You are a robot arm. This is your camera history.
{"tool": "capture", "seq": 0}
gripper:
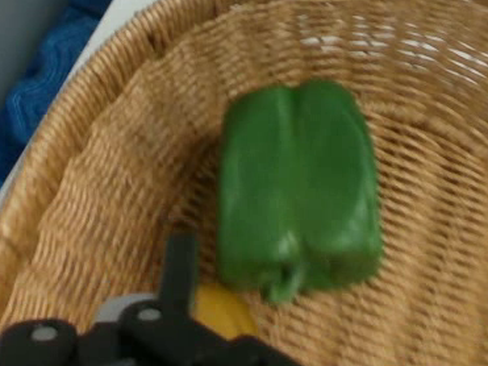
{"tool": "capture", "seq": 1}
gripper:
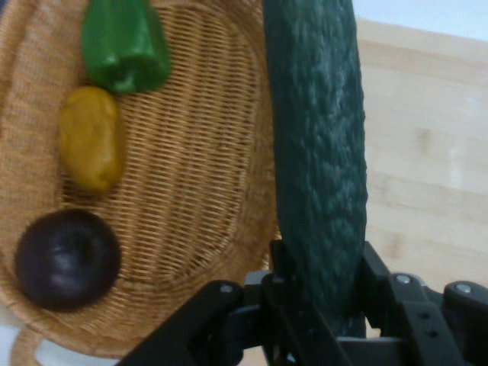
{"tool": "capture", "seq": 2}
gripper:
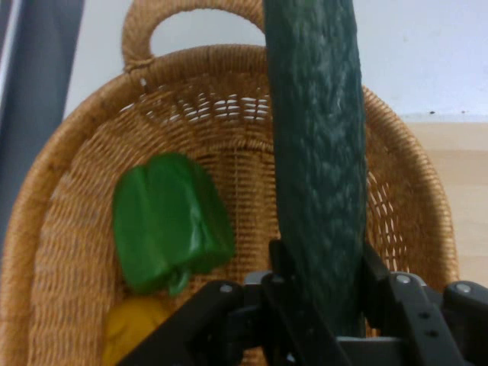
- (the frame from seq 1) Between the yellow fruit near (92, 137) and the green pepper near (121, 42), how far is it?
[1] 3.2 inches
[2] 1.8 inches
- 1
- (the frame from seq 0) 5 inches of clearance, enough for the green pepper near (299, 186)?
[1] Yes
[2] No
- 1
